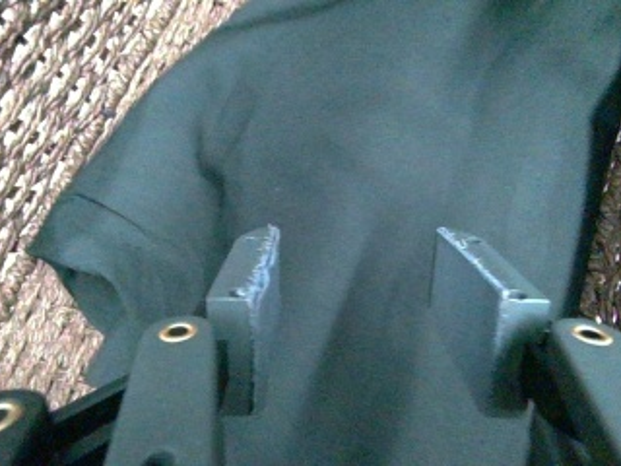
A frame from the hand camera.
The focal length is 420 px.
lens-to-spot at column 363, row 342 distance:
5.6 in
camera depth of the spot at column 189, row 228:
6.9 in
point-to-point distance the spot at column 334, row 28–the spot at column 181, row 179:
3.4 in
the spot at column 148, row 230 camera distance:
7.0 in
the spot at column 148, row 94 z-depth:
7.3 in
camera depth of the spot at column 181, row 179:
7.0 in
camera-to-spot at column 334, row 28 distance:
6.1 in
